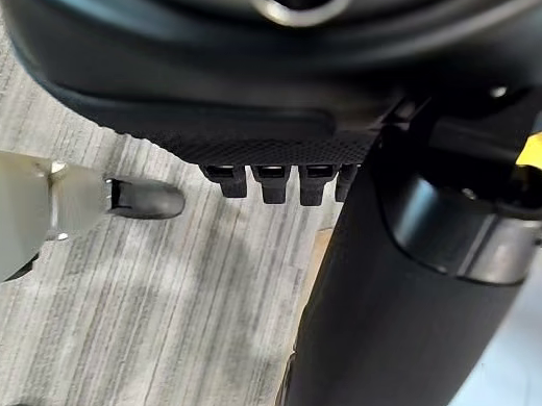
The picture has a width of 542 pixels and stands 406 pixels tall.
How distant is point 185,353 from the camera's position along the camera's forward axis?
1.794ft

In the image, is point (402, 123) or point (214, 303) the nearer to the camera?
point (402, 123)

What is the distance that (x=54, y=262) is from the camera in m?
0.507

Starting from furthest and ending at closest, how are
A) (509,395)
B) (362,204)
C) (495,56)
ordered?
(509,395)
(362,204)
(495,56)

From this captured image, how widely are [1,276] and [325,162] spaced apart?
230 millimetres

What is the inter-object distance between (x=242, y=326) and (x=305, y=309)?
1.731 ft

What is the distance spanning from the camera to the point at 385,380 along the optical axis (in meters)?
0.079

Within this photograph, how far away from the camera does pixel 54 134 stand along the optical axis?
0.523 m

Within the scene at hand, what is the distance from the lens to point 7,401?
1.555 ft

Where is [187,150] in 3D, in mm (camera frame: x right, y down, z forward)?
(-26, -16, 105)

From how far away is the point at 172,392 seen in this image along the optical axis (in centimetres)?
53.6

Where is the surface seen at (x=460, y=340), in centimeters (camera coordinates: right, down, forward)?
(4.4, 3.2, 6.8)

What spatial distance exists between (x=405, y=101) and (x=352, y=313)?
0.165 feet

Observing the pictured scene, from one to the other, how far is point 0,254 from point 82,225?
19.4 centimetres

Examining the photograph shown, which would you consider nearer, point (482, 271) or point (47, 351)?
point (482, 271)

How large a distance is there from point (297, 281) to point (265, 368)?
174 mm

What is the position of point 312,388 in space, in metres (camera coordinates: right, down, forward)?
(0.013, 0.057, 0.092)

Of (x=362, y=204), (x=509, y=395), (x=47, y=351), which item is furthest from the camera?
(x=47, y=351)

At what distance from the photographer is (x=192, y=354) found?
551mm

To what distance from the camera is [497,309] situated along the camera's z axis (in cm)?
6.4

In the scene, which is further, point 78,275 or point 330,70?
point 78,275

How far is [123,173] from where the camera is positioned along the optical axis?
541 millimetres

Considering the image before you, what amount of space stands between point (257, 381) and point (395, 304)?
605 millimetres
